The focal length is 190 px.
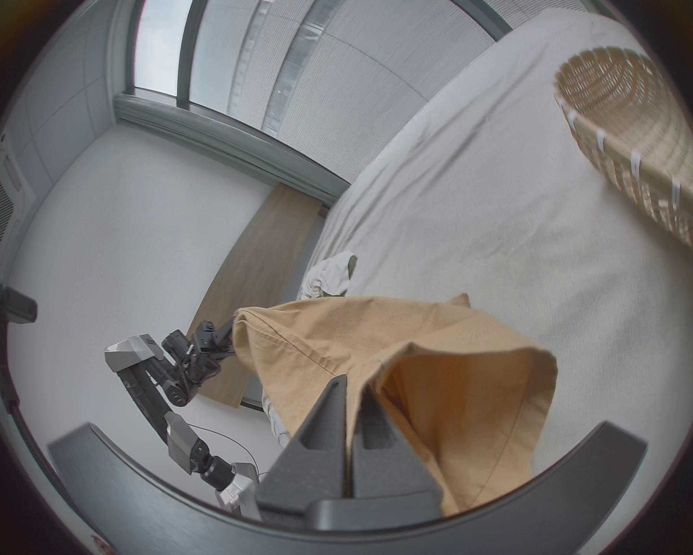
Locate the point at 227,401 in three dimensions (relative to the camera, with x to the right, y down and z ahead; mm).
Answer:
(-604, 628, 748)

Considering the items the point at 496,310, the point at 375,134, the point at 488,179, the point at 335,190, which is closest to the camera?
the point at 496,310

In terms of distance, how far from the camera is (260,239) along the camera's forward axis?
44.51 inches

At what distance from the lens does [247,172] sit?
128.2 centimetres

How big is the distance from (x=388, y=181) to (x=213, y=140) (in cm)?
138.1

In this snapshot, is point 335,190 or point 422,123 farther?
point 335,190

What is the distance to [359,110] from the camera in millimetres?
876

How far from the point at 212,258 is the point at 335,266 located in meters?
0.881

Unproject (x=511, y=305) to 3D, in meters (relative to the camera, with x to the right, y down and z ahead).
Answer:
(0.168, 0.027, 0.150)

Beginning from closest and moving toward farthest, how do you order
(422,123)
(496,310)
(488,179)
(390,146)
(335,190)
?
(496,310) < (488,179) < (422,123) < (390,146) < (335,190)

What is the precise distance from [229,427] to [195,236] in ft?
3.721

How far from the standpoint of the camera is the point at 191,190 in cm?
103.3

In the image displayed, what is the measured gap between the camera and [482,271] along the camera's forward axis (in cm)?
19.7

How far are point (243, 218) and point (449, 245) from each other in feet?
4.341

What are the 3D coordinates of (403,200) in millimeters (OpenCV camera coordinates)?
(148, -201, 450)

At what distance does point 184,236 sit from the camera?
0.948 m

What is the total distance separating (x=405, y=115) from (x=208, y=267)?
57.48 inches

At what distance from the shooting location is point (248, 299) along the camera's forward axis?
981 mm

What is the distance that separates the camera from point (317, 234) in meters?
1.396

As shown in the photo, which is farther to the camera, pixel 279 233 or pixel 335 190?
pixel 335 190

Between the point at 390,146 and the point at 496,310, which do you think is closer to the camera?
the point at 496,310

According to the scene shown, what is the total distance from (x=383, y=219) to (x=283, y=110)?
1162 mm

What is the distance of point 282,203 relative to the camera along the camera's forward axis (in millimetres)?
1290
